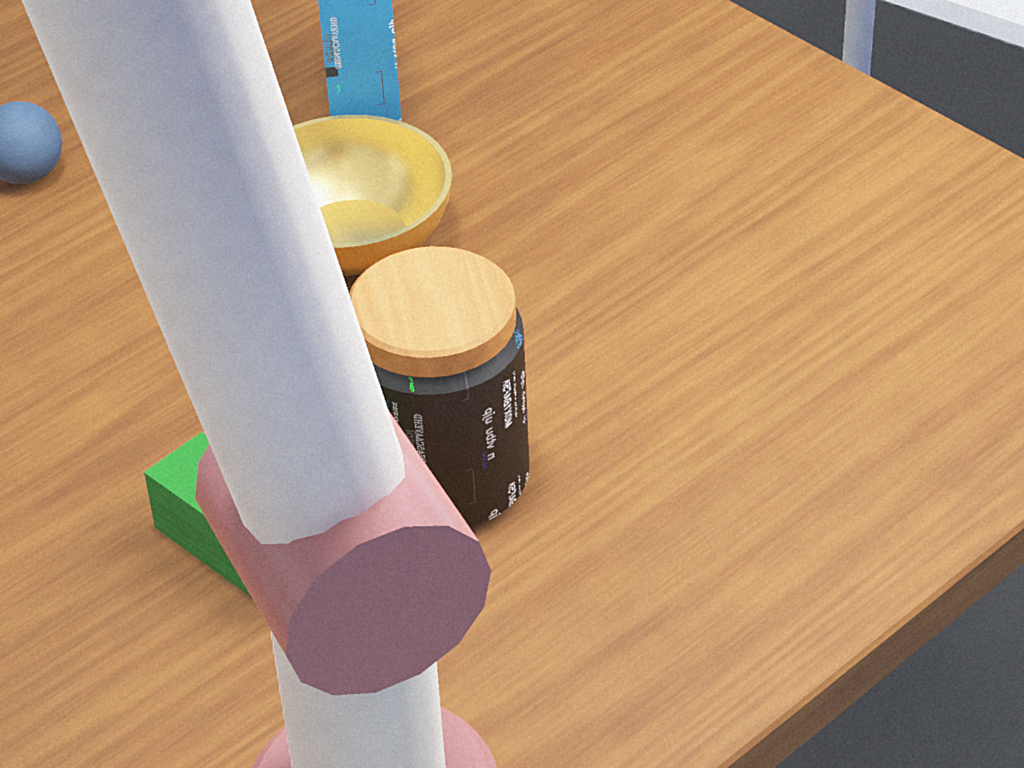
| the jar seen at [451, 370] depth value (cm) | 100 |
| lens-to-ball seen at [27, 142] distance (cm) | 123 |
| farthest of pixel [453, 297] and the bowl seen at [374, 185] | bowl seen at [374, 185] |
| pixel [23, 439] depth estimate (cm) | 112 |
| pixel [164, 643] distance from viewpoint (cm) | 102 |
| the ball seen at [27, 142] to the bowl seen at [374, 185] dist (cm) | 18 |
